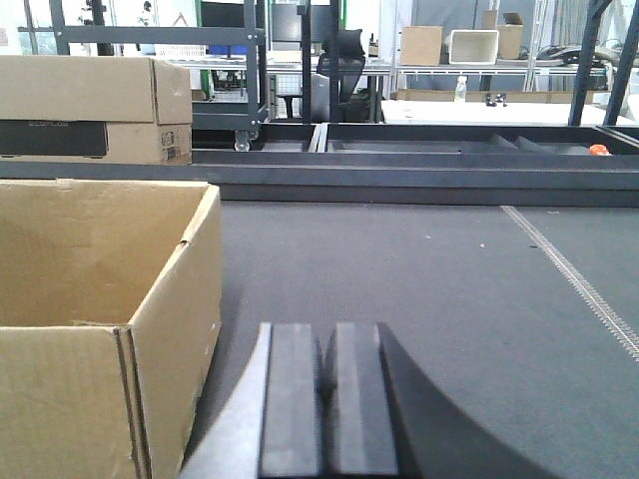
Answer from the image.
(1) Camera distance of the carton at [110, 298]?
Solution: roughly 630 millimetres
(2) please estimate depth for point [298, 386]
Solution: roughly 86 millimetres
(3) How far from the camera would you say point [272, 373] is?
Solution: roughly 90 millimetres
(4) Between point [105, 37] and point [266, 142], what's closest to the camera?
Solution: point [105, 37]
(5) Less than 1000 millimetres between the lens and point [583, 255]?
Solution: yes
